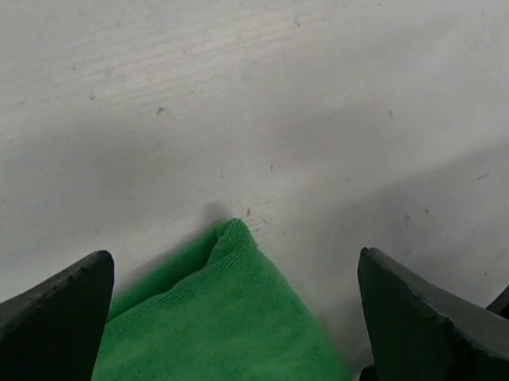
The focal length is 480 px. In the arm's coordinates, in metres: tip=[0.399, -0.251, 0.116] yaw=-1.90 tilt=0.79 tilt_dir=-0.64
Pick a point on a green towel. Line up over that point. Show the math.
Green towel: at (219, 371)
Where the gripper would land: (185, 204)
Error right in the picture ≈ 0.014 m
Error up in the picture ≈ -0.085 m
Picture right, in the arm's axes = (cos(yaw), sin(yaw)) = (cos(-1.90), sin(-1.90)) = (-0.323, -0.946)
Picture up, in the arm's axes = (-sin(yaw), cos(yaw)) = (0.946, -0.323)
Move = error right * picture right + error up * picture up = 0.014 * (-0.323, -0.946) + (-0.085) * (0.946, -0.323) = (-0.085, 0.014) m
Goal = tip + move = (0.399, -0.251) + (-0.085, 0.014) = (0.314, -0.237) m
Distance to move = sqrt((-0.085)^2 + 0.014^2) = 0.086 m
Lined up before the move (within 0.02 m)? 0.086 >= 0.02, so no
